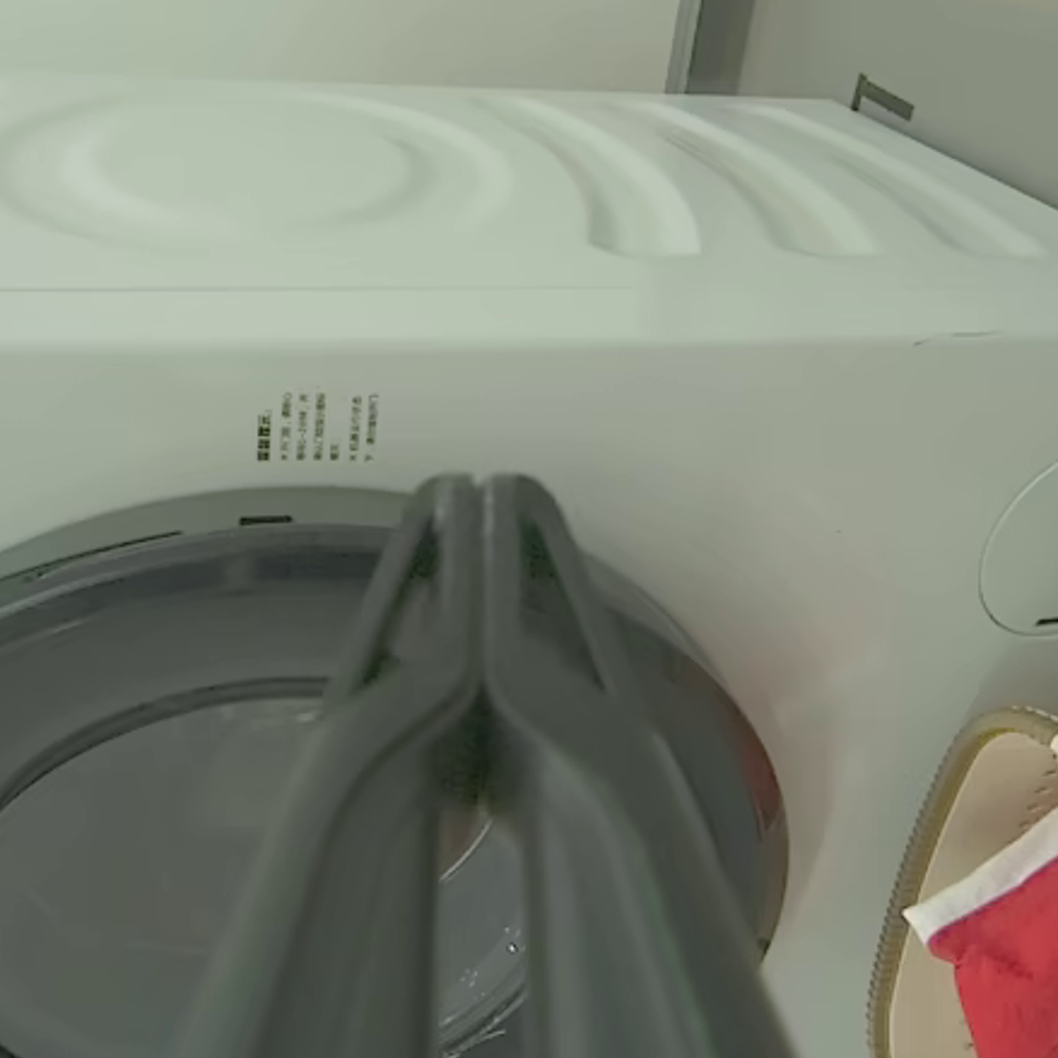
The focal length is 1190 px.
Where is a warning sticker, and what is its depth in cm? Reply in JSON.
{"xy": [314, 432], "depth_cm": 44.6}
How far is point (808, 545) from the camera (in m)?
0.492
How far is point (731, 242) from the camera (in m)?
0.544
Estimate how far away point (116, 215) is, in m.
0.523
